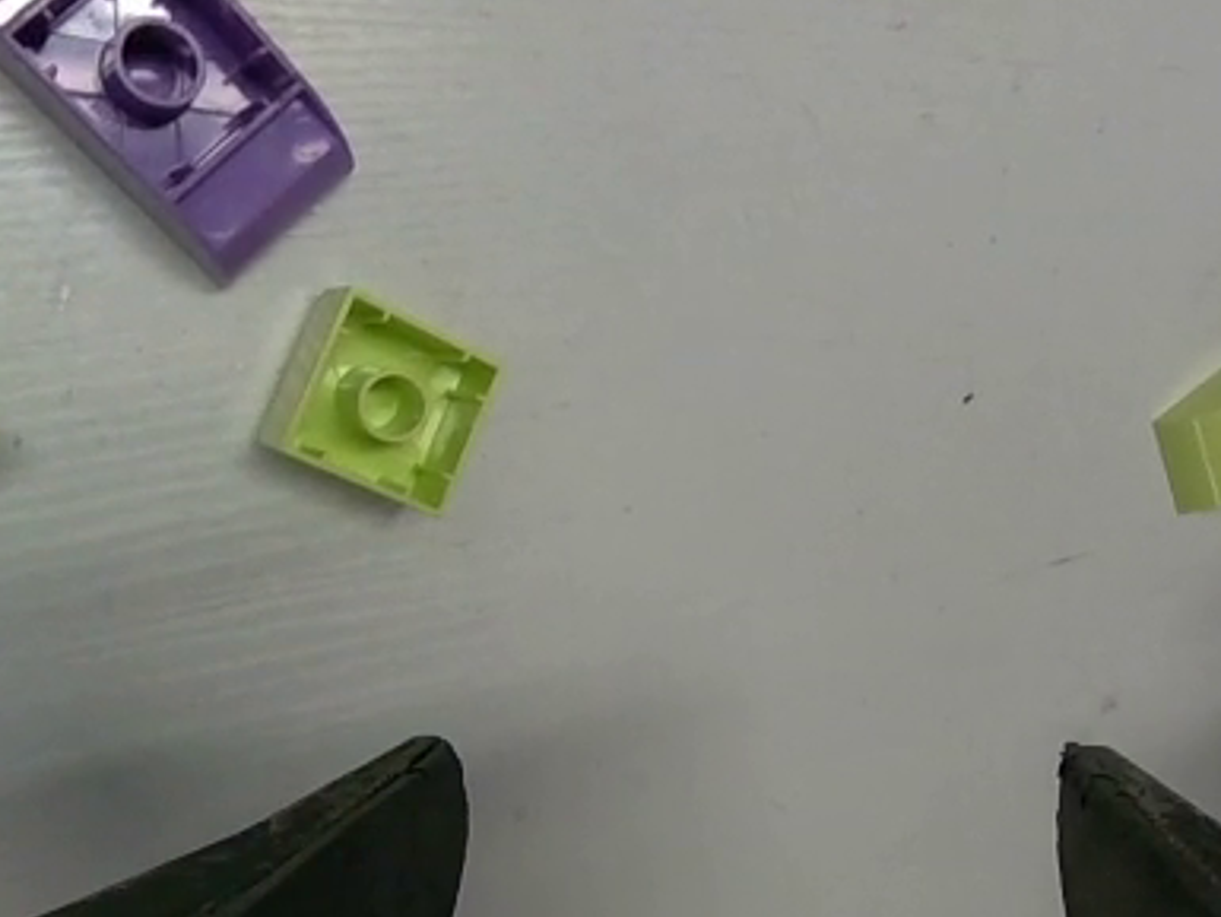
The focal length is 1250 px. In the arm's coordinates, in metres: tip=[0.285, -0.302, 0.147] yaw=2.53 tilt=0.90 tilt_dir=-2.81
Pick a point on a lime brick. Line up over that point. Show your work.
Lime brick: at (382, 398)
Spot straight below the gripper: (392, 610)
Offset right in the picture ≈ -0.005 m
Offset up in the picture ≈ 0.043 m
Picture right, in the arm's axes = (cos(yaw), sin(yaw)) = (cos(2.53), sin(2.53)) = (-0.819, 0.574)
Picture up, in the arm's axes = (-sin(yaw), cos(yaw)) = (-0.574, -0.819)
Move = offset right × picture right + offset up × picture up = -0.005 × (-0.819, 0.574) + 0.043 × (-0.574, -0.819) = (-0.021, -0.038) m
New position = tip + move = (0.285, -0.302) + (-0.021, -0.038) = (0.264, -0.340) m
Distance to move = √((-0.021)² + (-0.038)²) = 0.043 m
Already lined up (within 0.02 m)? 0.043 ≥ 0.02, so no
